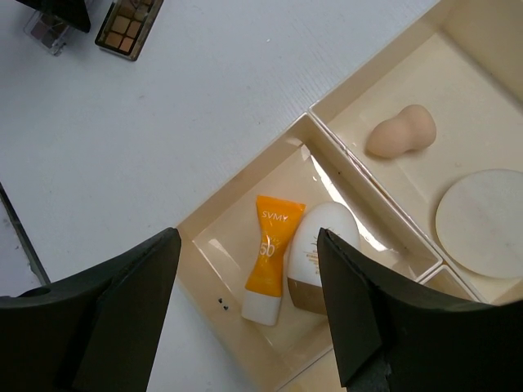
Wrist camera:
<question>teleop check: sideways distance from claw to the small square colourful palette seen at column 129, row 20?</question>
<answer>14.6 centimeters left</answer>
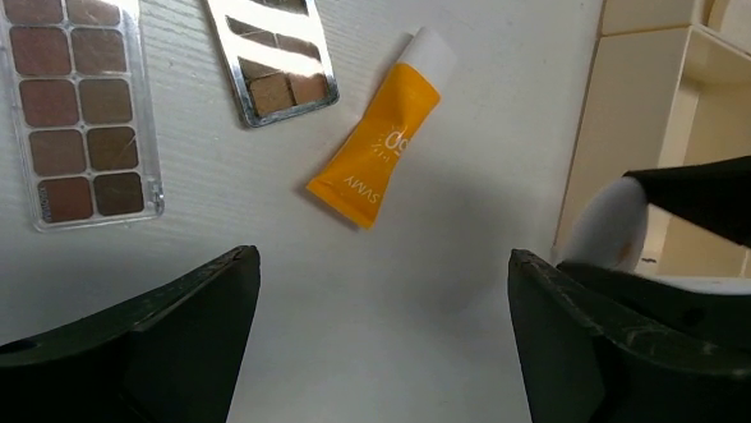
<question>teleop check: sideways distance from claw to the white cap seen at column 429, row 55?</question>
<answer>2.1 centimeters right</answer>
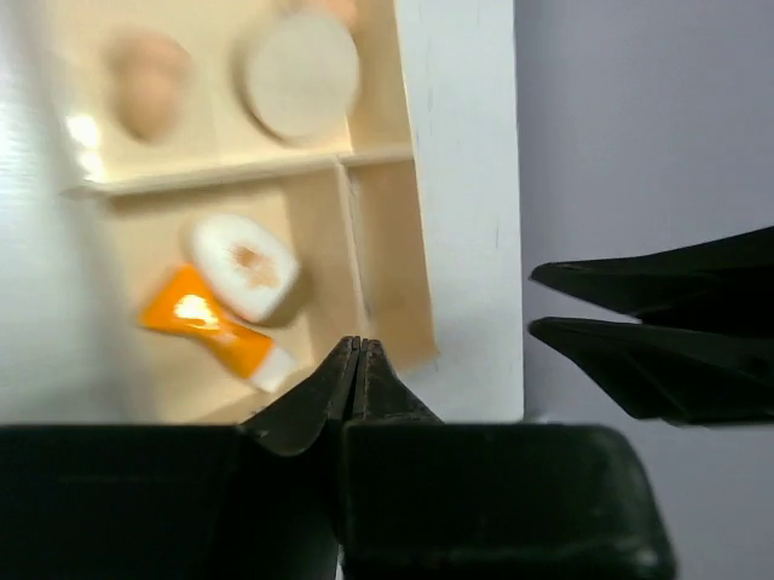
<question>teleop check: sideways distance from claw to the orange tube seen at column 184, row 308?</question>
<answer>11.6 centimeters left</answer>
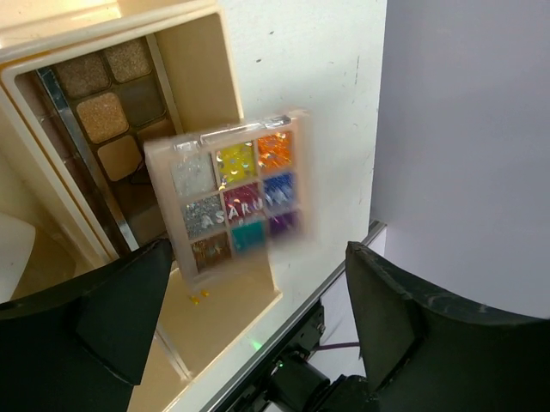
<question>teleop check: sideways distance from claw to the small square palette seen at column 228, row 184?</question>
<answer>1.3 centimeters left</answer>
